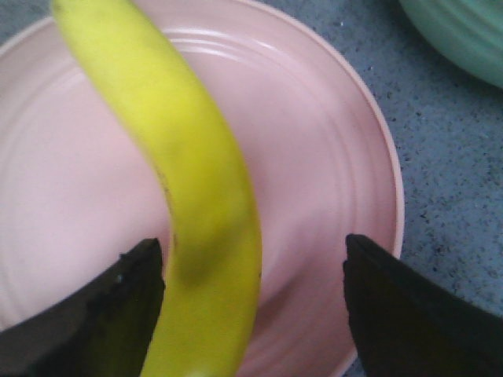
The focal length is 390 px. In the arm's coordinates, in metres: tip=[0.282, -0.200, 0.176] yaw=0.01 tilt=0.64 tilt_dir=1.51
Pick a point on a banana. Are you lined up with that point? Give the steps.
Banana: pixel (156, 96)
Spot straight below the gripper: (243, 283)
Error right in the image: about -0.038 m
Error up in the image: about 0.070 m
Image right, in the arm's axes = (cos(yaw), sin(yaw)) = (cos(0.01), sin(0.01)) = (1.000, 0.010)
Image up, in the arm's axes = (-sin(yaw), cos(yaw)) = (-0.010, 1.000)
Move = error right * image right + error up * image up = -0.038 * (1.000, 0.010) + 0.070 * (-0.010, 1.000) = (-0.039, 0.070) m
New position = tip + move = (0.282, -0.200) + (-0.039, 0.070) = (0.243, -0.130) m
Distance to move = sqrt((-0.039)^2 + 0.070^2) = 0.080 m
Lined up (within 0.02 m)? 0.080 >= 0.02, so no
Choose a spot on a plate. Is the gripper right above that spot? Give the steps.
Plate: pixel (81, 194)
Spot straight below the gripper: (243, 283)
Error right in the image: about -0.075 m
Error up in the image: about 0.038 m
Image right, in the arm's axes = (cos(yaw), sin(yaw)) = (cos(0.01), sin(0.01)) = (1.000, 0.010)
Image up, in the arm's axes = (-sin(yaw), cos(yaw)) = (-0.010, 1.000)
Move = error right * image right + error up * image up = -0.075 * (1.000, 0.010) + 0.038 * (-0.010, 1.000) = (-0.075, 0.037) m
New position = tip + move = (0.282, -0.200) + (-0.075, 0.037) = (0.207, -0.163) m
Distance to move = sqrt((-0.075)^2 + 0.037^2) = 0.084 m
Lined up (within 0.02 m)? 0.084 >= 0.02, so no
